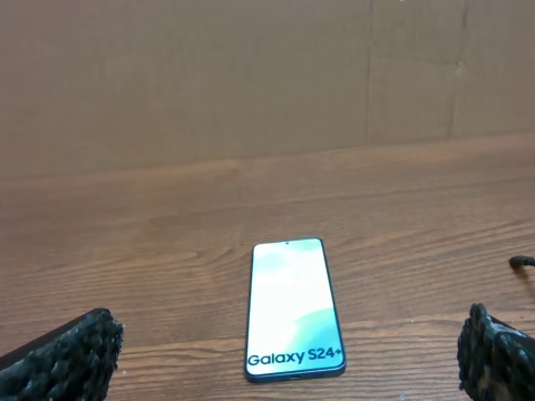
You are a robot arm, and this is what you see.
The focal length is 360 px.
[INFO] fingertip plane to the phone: 13.4 centimetres
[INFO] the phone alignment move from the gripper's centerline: 0.1 centimetres to the right and 14.8 centimetres down
